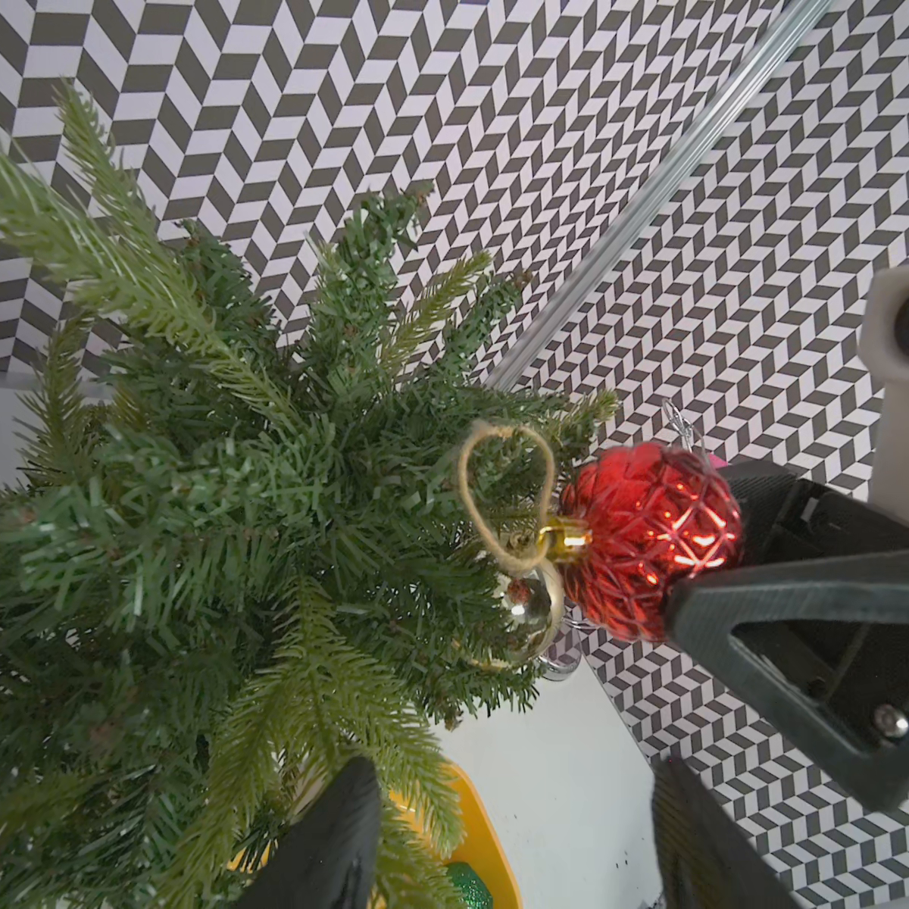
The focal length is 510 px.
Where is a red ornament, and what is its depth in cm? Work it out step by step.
Position in the image: (638, 544)
Endpoints: (585, 544), (742, 539)
Size in pixels = √((742 − 585)² + (544 − 539)²) = 157 px
Physical size ≈ 4.0 cm
Depth = focal length × physical size ÷ size in pixels = 510 × 4.0 ÷ 157 = 13.0 cm
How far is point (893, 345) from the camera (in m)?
0.154
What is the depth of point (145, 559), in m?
0.129
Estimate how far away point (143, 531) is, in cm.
12.9
